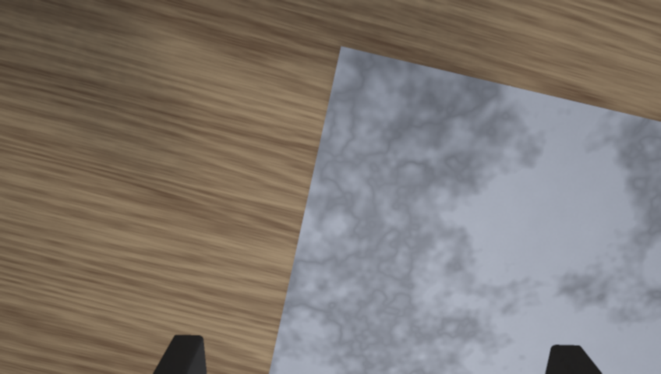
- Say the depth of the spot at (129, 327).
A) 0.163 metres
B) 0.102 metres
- A)
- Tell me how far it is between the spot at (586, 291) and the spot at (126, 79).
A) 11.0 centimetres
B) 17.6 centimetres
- B)
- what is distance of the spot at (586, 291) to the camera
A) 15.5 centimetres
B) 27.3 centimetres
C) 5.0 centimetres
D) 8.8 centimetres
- A)
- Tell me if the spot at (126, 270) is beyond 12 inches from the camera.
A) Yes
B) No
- B)
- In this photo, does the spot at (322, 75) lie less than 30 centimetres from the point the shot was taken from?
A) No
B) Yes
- B)
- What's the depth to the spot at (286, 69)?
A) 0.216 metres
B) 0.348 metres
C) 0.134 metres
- C)
